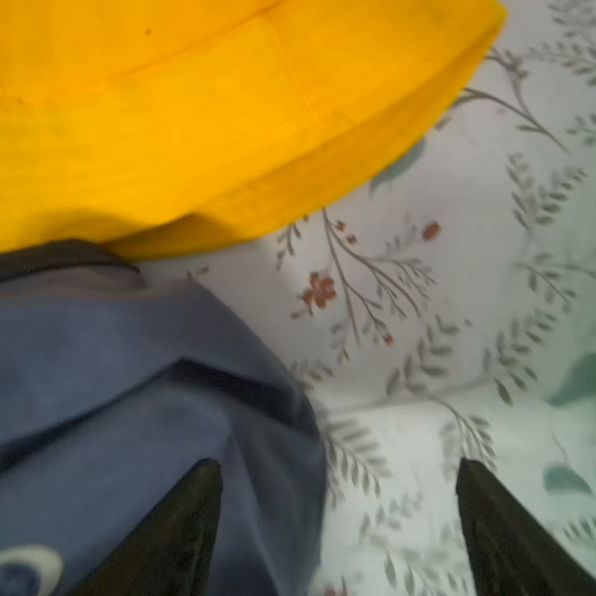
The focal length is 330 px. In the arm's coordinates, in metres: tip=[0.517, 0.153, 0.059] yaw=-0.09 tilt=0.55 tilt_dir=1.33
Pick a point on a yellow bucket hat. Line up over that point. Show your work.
Yellow bucket hat: pixel (152, 127)
Going straight down, the gripper lands at: (332, 437)
Gap right in the image ≈ -0.065 m
Gap up in the image ≈ 0.106 m
Image right, in the arm's axes = (cos(yaw), sin(yaw)) = (cos(-0.09), sin(-0.09)) = (0.996, -0.090)
Image up, in the arm's axes = (-sin(yaw), cos(yaw)) = (0.090, 0.996)
Move = gap right × image right + gap up × image up = -0.065 × (0.996, -0.090) + 0.106 × (0.090, 0.996) = (-0.055, 0.111) m
Target = tip + move = (0.517, 0.153) + (-0.055, 0.111) = (0.462, 0.264) m
Length of the move = √((-0.055)² + 0.111²) = 0.124 m
Lined up to begin with (within 0.02 m)? 0.124 ≥ 0.02, so no
